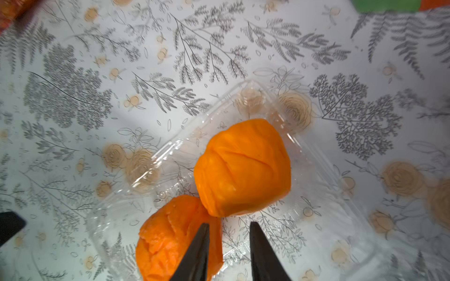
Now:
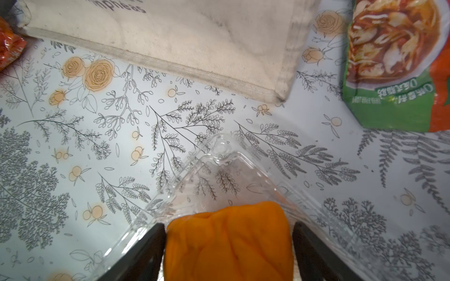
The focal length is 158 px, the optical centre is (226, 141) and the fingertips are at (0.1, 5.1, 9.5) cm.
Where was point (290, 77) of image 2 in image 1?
out of view
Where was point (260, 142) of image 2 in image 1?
[265, 35]
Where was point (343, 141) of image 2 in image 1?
[339, 27]
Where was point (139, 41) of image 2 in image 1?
out of view
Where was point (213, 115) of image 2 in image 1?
[225, 16]
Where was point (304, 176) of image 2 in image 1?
[302, 59]
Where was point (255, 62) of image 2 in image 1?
out of view
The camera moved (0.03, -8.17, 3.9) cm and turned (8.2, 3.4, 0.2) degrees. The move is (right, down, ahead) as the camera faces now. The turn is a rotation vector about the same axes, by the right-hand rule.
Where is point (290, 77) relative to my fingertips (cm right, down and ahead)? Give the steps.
Same point in image 1: out of view, so can't triangulate
Estimated depth ~ 14.5 cm
Right of the camera ~ 5.9 cm
Down from the camera ~ -5.5 cm
From the fingertips = (right, down, depth) - fingertips = (5.9, -5.5, 14.5) - (0.1, 5.1, 9.5) = (5.8, -10.6, 5.0) cm
Between the fingers? no
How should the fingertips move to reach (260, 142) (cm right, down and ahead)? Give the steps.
Same point in image 1: (265, 35)
Lens distortion: small, but non-square pixels can throw off triangulation
Estimated depth ~ 14.5 cm
Right of the camera = (x - centre x) * depth / focal length = (260 - 226) * 14.5 / 158 = 3.1 cm
Down from the camera = (y - centre y) * depth / focal length = (142 - 141) * 14.5 / 158 = 0.1 cm
From the fingertips = (right, down, depth) - fingertips = (3.1, 0.1, 14.5) - (0.1, 5.1, 9.5) = (3.0, -5.0, 5.0) cm
Between the fingers? no
